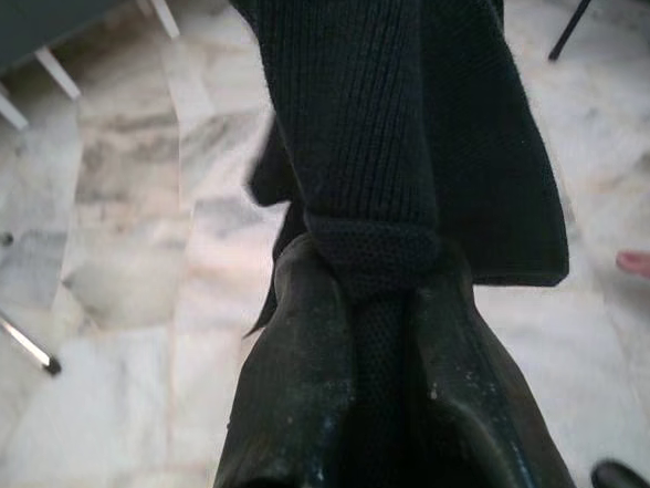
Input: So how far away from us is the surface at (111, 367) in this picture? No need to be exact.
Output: 35 inches
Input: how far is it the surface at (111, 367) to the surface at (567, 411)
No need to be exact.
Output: 33 inches
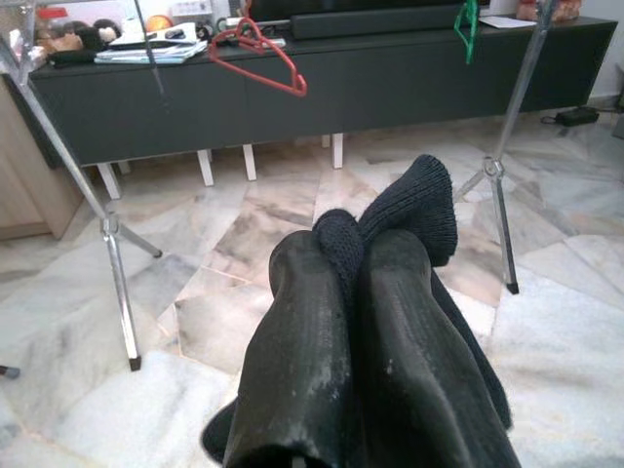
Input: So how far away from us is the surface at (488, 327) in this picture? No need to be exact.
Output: 40 inches
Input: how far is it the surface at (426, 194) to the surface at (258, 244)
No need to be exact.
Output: 49 inches
